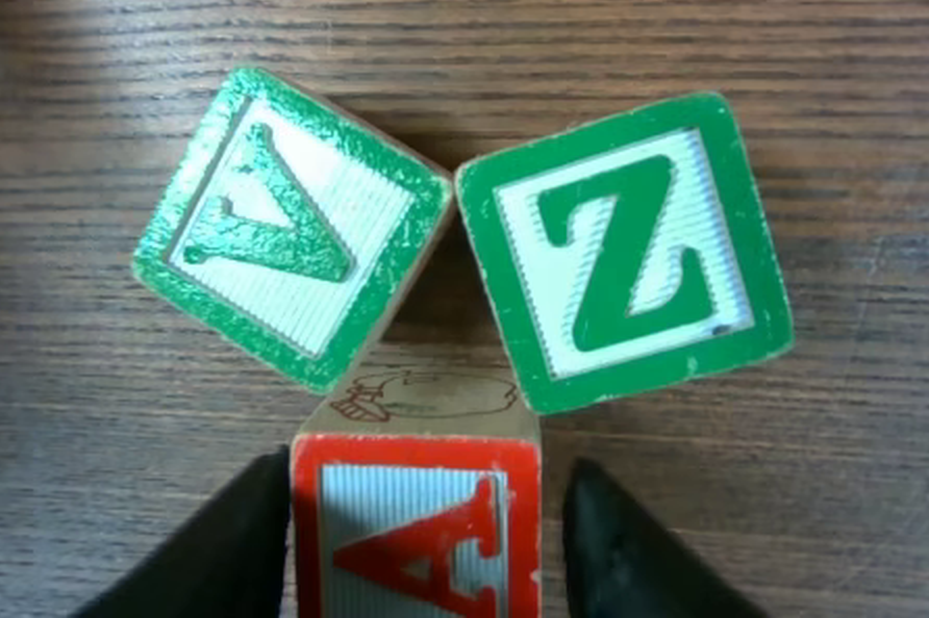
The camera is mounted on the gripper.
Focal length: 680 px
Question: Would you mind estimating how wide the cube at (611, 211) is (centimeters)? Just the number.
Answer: 3.1

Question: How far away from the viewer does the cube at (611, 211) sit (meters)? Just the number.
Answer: 0.074

